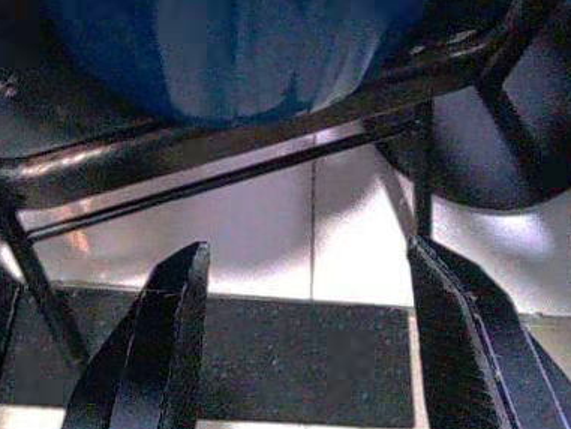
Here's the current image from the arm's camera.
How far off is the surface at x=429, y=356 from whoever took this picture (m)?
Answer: 0.103 m
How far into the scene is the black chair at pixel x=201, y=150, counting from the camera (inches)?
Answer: 14.6 in
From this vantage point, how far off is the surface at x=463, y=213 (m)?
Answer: 0.763 m
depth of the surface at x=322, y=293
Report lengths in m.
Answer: 0.710 m
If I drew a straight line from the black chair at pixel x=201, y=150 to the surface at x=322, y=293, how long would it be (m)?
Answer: 0.375 m
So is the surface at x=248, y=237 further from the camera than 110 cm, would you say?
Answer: No
